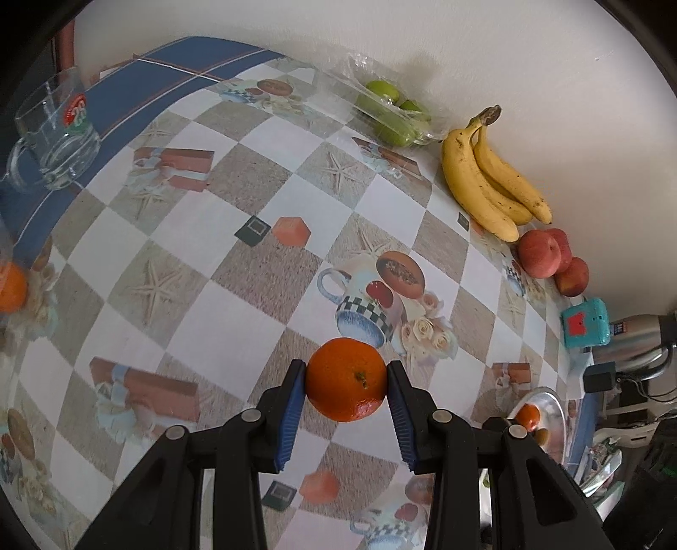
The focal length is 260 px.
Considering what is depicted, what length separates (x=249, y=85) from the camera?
240 mm

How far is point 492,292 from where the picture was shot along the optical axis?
0.273 m

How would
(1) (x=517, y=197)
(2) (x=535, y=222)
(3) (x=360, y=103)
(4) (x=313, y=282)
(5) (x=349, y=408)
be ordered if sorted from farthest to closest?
(2) (x=535, y=222) > (1) (x=517, y=197) > (3) (x=360, y=103) > (4) (x=313, y=282) > (5) (x=349, y=408)

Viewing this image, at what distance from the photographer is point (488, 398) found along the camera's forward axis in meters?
0.233

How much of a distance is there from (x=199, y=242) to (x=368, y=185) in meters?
0.169

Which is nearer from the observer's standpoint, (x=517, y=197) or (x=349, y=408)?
(x=349, y=408)

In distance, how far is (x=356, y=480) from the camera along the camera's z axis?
0.165 metres

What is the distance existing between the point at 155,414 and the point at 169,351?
4.6 cm

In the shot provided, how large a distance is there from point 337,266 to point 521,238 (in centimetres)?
30.1

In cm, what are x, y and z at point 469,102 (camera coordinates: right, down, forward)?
(19.1, -29.6, 27.6)

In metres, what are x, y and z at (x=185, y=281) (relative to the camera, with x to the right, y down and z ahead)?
(-0.114, -0.012, 0.163)

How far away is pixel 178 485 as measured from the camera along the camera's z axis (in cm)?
3.9

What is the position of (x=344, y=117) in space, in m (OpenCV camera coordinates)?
(0.001, -0.231, 0.276)

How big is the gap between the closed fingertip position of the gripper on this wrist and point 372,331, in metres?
0.080

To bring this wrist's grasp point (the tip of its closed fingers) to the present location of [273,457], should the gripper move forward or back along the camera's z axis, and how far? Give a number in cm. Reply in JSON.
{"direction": "back", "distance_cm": 7.4}

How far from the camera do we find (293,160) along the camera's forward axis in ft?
0.727

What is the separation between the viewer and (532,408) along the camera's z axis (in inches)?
8.71

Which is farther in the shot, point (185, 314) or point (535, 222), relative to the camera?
point (535, 222)

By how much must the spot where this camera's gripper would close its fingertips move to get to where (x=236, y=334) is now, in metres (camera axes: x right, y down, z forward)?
(-0.073, -0.009, 0.037)

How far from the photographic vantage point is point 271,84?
0.252 meters

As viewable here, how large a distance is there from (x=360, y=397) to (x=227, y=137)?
0.254 m

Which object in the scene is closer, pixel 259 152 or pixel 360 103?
pixel 259 152

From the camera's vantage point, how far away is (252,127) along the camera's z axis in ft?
0.704

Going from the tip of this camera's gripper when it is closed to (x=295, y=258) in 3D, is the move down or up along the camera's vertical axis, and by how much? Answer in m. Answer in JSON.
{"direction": "up", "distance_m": 0.066}

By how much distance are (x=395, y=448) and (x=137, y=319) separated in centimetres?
22.2

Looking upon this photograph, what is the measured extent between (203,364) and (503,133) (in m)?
0.478

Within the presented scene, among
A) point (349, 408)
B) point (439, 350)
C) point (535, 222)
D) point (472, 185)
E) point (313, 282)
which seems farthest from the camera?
point (535, 222)
